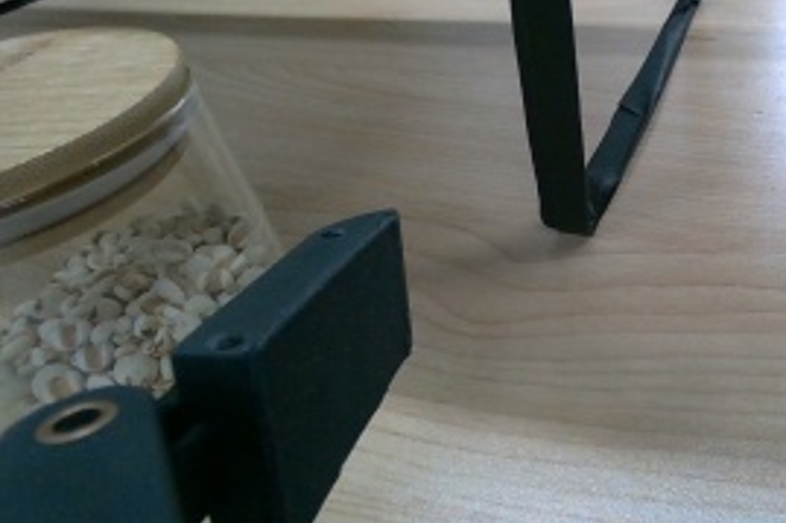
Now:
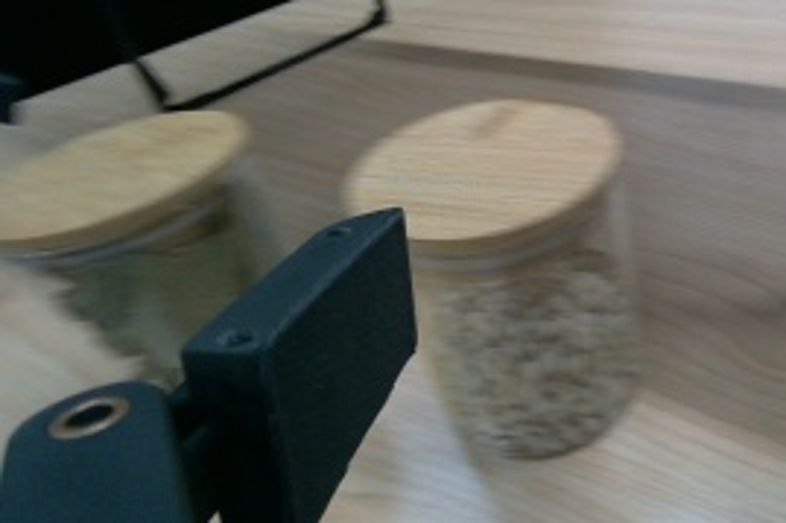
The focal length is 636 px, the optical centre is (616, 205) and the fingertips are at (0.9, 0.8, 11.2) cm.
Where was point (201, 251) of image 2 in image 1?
out of view
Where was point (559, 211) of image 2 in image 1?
[46, 159]
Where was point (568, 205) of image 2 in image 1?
[68, 147]
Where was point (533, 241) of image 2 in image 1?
[34, 198]
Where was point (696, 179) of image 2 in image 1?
[419, 127]
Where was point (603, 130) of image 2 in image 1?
[169, 54]
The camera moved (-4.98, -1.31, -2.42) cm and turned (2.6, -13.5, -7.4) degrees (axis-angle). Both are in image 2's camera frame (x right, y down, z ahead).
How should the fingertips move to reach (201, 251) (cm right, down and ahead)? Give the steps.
In image 1: out of view, so can't triangulate
Depth by eye ≈ 17.0 cm
Right of the camera = (x - centre x) · depth / focal length = (201 - 616) · 17.0 / 636 = -11.1 cm
Down from the camera = (y - centre y) · depth / focal length = (251 - 205) · 17.0 / 636 = 1.2 cm
From the fingertips = (right, down, depth) - fingertips = (-11.1, 1.2, 17.0) - (0.9, 0.8, 11.2) = (-12.0, 0.4, 5.8) cm
If I closed now, would that point be between the fingertips? no
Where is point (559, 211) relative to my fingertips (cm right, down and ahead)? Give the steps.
In image 1: (46, 159)
Lens distortion: small
Corrected for the turn = (46, 159) rotated by (-2.6, 13.5, 7.4) degrees = (281, 140)
Disparity in x = 281 - 559 = -278 px
Pixels from centre = 281 - 616 = -335 px
Depth = (focal length · move right - pixels from centre · move ahead) / disparity = (636 · (-4.98) - (-335) · (-2.42)) / (-278) = (-3167.28 - 810.7) / (-278) = -3977.98 / (-278) = 14.3 cm
Right of the camera = (x - centre x) · depth / focal length = (559 - 616) · 14.3 / 636 = -1.3 cm
Down from the camera = (y - centre y) · depth / focal length = (211 - 205) · 14.3 / 636 = 0.1 cm
From the fingertips = (right, down, depth) - fingertips = (-1.3, 0.1, 14.3) - (0.9, 0.8, 11.2) = (-2.2, -0.7, 3.1) cm
If I closed now, would that point be between the fingertips? no
